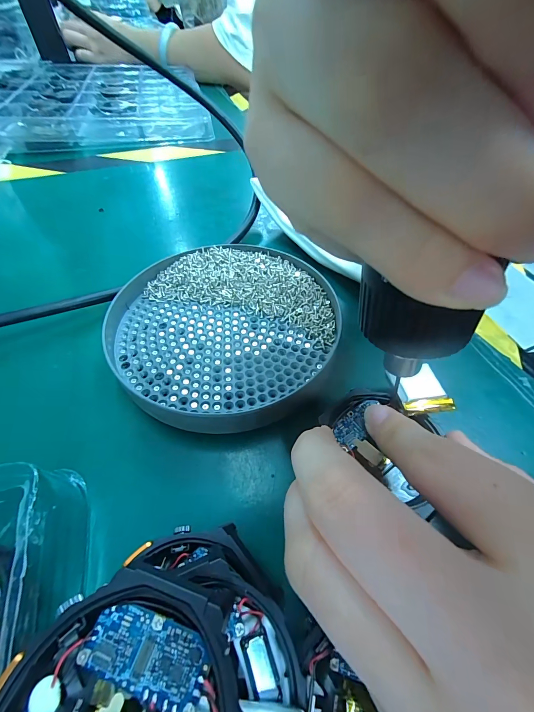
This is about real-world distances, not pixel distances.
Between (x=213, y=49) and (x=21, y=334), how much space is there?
57.9 centimetres

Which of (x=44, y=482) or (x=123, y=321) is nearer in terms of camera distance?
(x=44, y=482)

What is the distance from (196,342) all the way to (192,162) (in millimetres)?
265

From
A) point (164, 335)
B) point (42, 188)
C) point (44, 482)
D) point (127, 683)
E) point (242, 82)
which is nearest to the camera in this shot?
point (127, 683)

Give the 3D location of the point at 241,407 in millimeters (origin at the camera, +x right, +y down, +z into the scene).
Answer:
(-11, 22, 131)

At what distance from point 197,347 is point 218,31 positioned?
0.59m

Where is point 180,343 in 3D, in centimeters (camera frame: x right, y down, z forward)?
(-4.3, -0.6, 15.3)

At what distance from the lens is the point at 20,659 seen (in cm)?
6.3

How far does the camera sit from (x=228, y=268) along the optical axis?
0.582ft

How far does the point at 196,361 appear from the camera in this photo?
0.15 meters

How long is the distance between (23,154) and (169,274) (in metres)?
0.29

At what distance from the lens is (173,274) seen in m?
0.18

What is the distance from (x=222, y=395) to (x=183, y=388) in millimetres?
18

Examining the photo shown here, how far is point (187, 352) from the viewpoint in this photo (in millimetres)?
149

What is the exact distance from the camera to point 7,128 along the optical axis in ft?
1.03

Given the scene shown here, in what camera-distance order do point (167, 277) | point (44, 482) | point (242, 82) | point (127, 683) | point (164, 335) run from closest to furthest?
1. point (127, 683)
2. point (44, 482)
3. point (164, 335)
4. point (167, 277)
5. point (242, 82)

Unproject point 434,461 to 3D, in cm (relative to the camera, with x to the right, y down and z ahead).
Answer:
(4.3, 2.7, 7.9)

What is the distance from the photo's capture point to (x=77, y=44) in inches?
21.46

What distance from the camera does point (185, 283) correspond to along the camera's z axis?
0.570ft

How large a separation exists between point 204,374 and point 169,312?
0.05 m

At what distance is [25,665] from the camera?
0.06 metres

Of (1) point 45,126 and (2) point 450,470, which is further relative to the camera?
(1) point 45,126

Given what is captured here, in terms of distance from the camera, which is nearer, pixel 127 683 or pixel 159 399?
pixel 127 683
